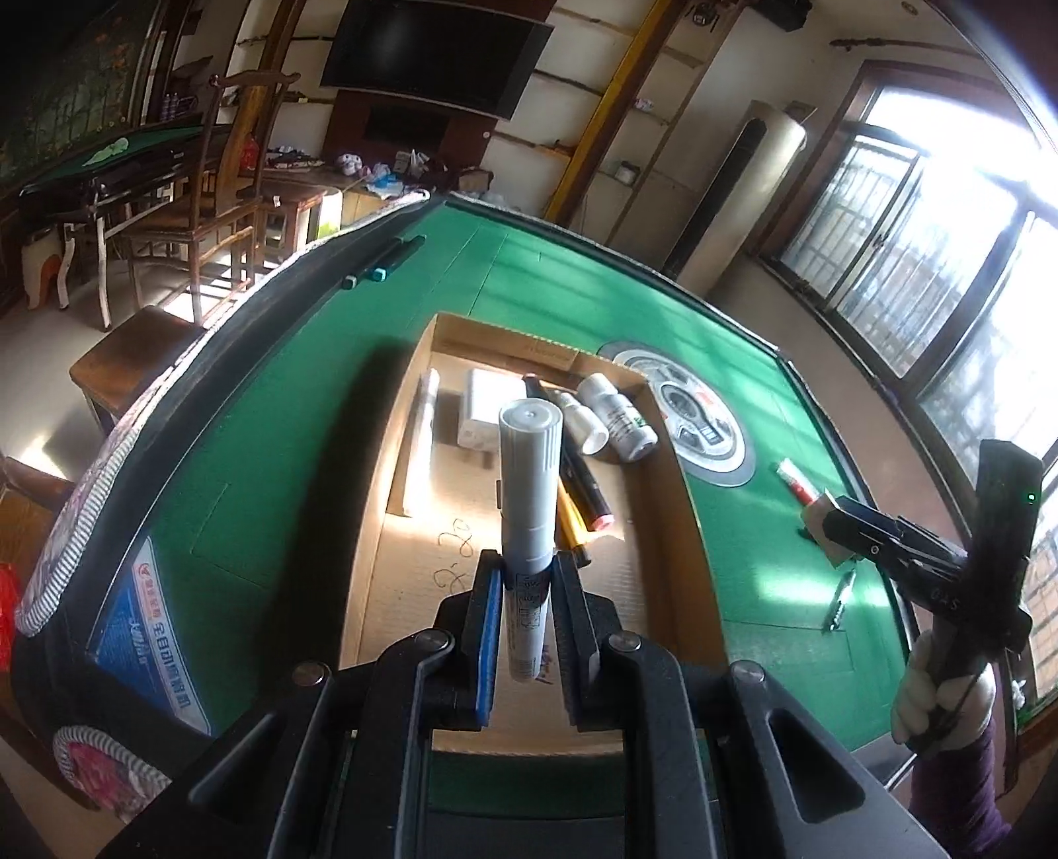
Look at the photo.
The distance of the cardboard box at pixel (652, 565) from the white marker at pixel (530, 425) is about 0.213 metres.
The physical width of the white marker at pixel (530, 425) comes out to 0.014 metres.
